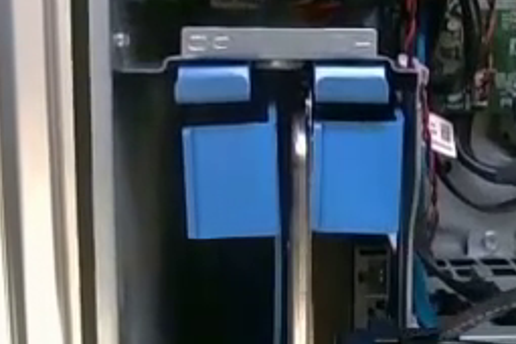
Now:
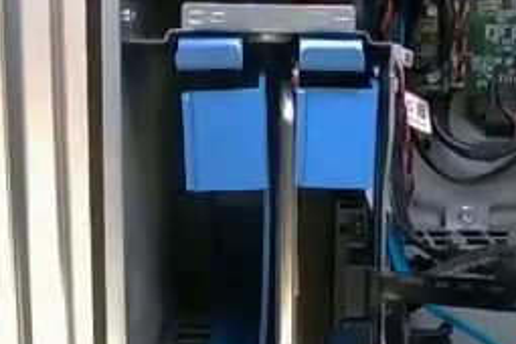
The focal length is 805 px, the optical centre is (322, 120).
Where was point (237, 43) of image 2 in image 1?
[244, 72]
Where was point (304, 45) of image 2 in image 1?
[320, 74]
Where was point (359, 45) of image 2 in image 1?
[381, 73]
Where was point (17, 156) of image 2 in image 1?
[10, 183]
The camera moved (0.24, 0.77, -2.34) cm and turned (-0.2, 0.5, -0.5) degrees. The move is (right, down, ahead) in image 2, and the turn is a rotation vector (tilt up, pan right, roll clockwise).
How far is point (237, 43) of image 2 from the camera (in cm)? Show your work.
In image 1: (244, 72)
Lens distortion: small
Corrected for the turn = (244, 72) rotated by (0.2, -0.5, 0.5) degrees = (237, 68)
Parallax in y = 68 − 43 = 25 px
Pixels from centre = 68 − 120 = -52 px
Depth = (focal length × move down − pixels from centre × move ahead) / parallax = (805 × 0.77 − (-52) × (-2.34)) / 25 = (619.85 − 121.68) / 25 = 498.17 / 25 = 19.9 cm
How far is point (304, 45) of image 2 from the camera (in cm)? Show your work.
In image 1: (320, 74)
Lens distortion: small
Corrected for the turn = (320, 74) rotated by (0.2, -0.5, 0.5) degrees = (313, 71)
Parallax in y = 71 − 45 = 26 px
Pixels from centre = 71 − 120 = -49 px
Depth = (focal length × move down − pixels from centre × move ahead) / parallax = (805 × 0.77 − (-49) × (-2.34)) / 26 = (619.85 − 114.66) / 26 = 505.19 / 26 = 19.4 cm
